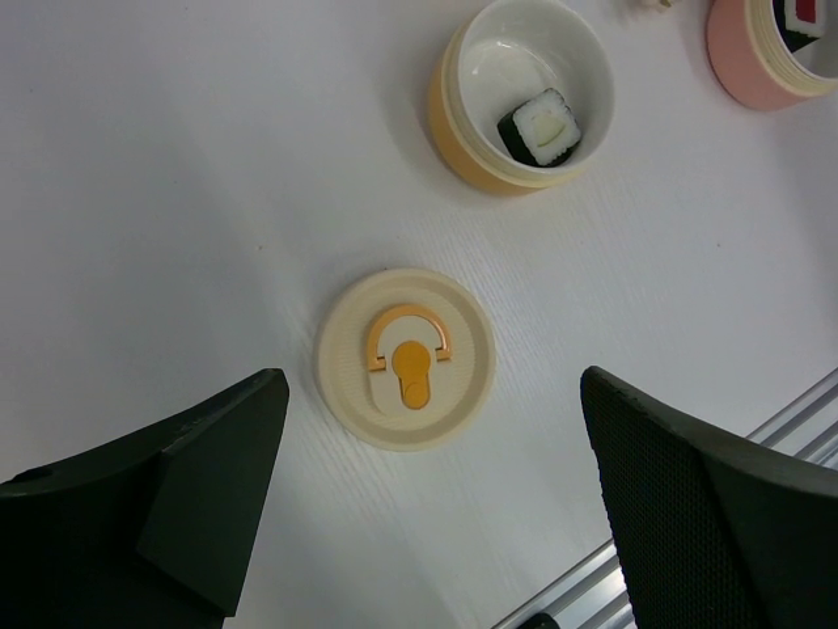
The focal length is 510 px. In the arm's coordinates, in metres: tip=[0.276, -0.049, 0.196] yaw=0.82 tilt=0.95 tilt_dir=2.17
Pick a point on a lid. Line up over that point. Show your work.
Lid: pixel (406, 346)
Where the gripper would land: (351, 360)
Offset right in the image ≈ 0.034 m
Offset up in the image ≈ 0.008 m
Image right, in the arm's axes = (cos(yaw), sin(yaw)) = (cos(0.82), sin(0.82)) = (0.682, 0.731)
Image up, in the arm's axes = (-sin(yaw), cos(yaw)) = (-0.731, 0.682)
Move = offset right × image right + offset up × image up = 0.034 × (0.682, 0.731) + 0.008 × (-0.731, 0.682) = (0.017, 0.030) m
New position = tip + move = (0.276, -0.049) + (0.017, 0.030) = (0.293, -0.019) m
Distance to move = √(0.017² + 0.030²) = 0.034 m
Lined up before moving (within 0.02 m)? 0.034 ≥ 0.02, so no
